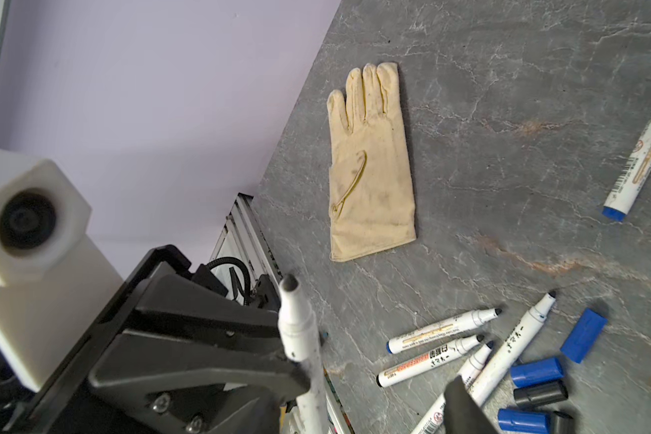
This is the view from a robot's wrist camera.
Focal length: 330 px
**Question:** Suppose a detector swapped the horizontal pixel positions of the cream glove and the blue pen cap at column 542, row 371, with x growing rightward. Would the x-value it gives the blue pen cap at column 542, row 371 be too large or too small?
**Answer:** Too small

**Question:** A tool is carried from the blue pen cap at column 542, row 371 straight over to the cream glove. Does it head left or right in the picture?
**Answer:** Left

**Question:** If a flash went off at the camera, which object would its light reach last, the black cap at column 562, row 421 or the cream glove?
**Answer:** The cream glove

